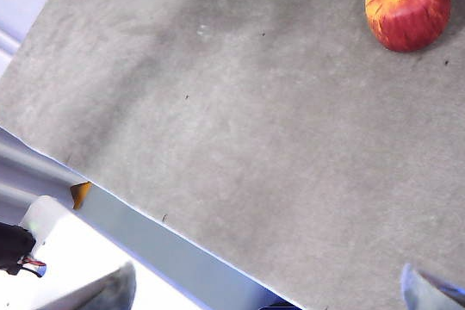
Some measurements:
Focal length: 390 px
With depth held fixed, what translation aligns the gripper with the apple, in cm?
11 to the right and 9 up
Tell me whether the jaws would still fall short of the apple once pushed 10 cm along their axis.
yes
